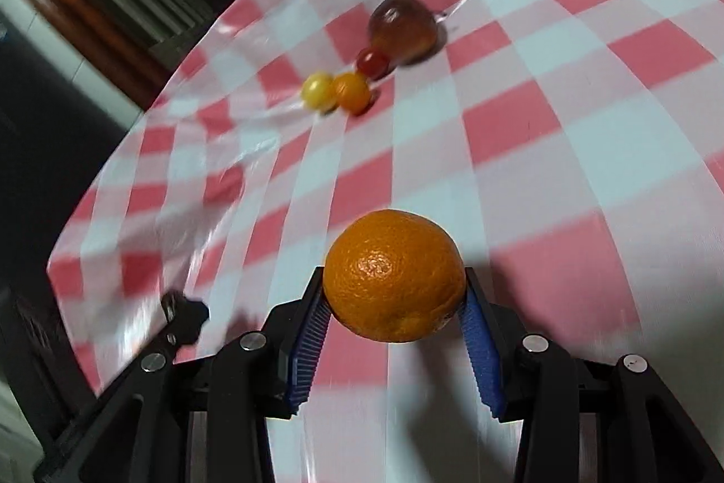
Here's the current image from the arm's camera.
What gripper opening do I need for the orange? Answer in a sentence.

To fit around the orange, the fingers should spread 45 mm.

